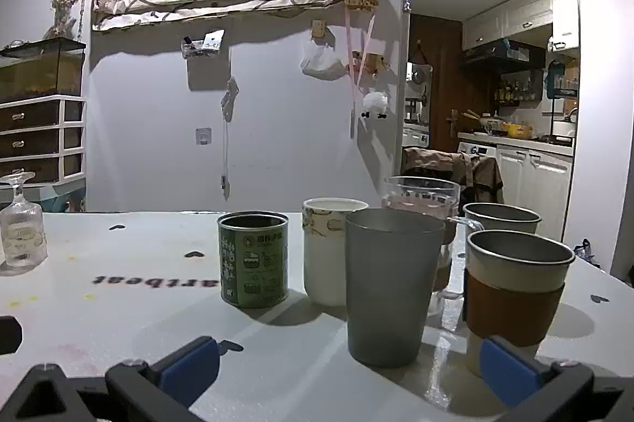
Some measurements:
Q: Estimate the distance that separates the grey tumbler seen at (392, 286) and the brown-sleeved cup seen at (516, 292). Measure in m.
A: 0.085
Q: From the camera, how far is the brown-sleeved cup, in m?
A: 0.254
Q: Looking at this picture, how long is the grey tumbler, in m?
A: 0.126
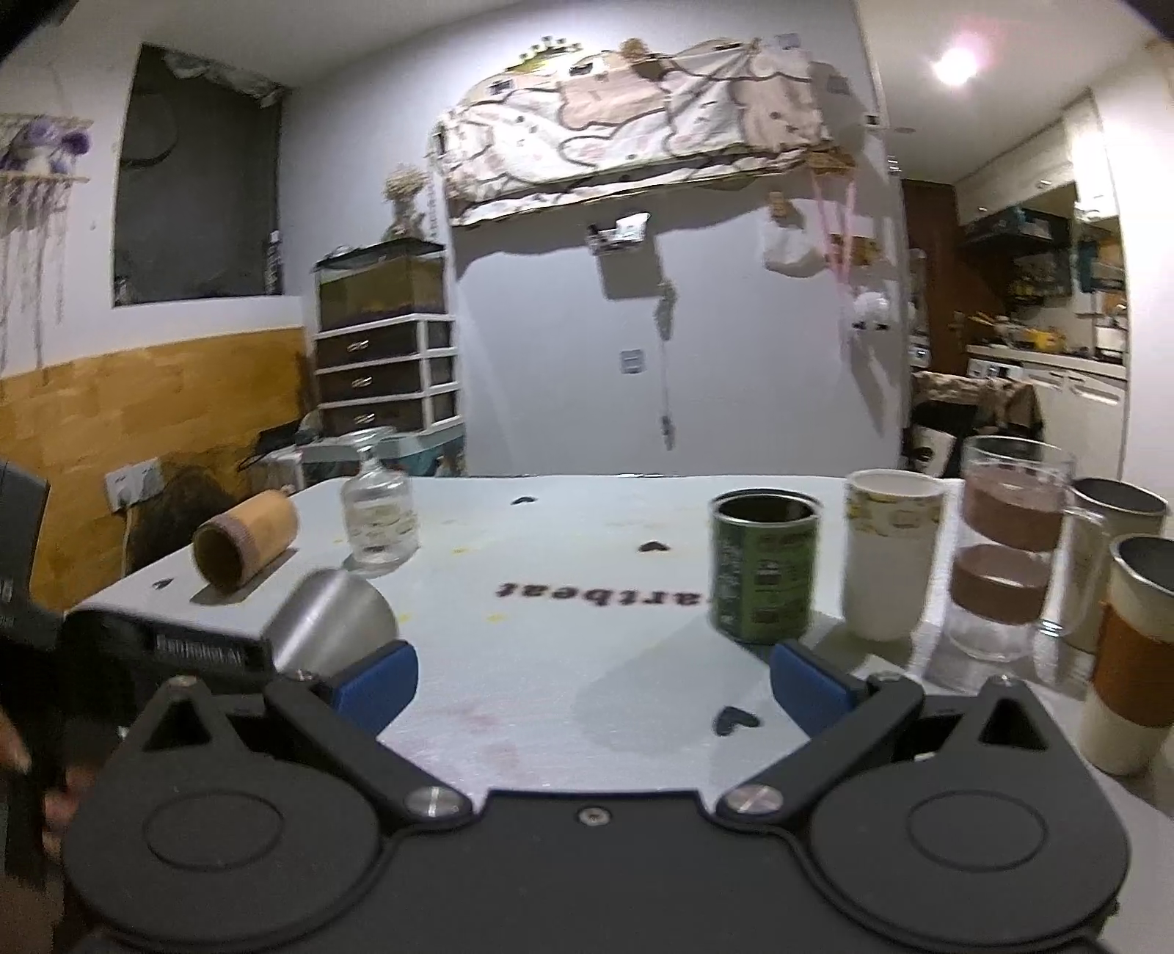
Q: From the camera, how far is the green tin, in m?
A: 0.311
